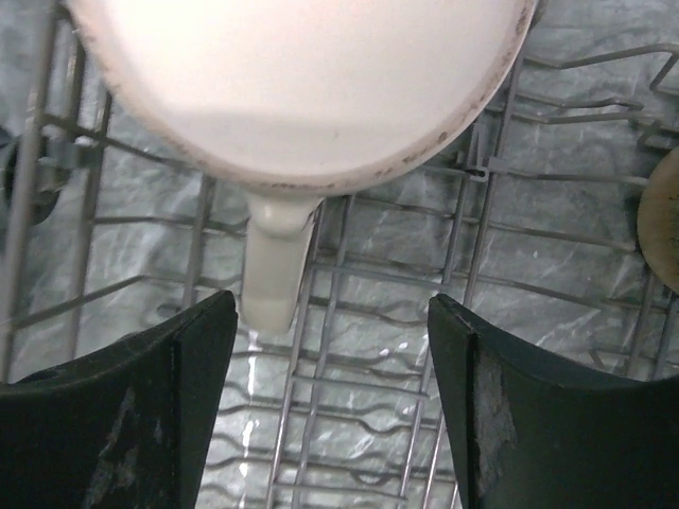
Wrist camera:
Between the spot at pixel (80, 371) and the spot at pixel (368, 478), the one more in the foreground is the spot at pixel (80, 371).
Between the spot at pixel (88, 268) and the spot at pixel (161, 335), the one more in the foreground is the spot at pixel (161, 335).
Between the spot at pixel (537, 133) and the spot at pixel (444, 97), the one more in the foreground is the spot at pixel (444, 97).
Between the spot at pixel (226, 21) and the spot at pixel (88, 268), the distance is 16.7 centimeters.
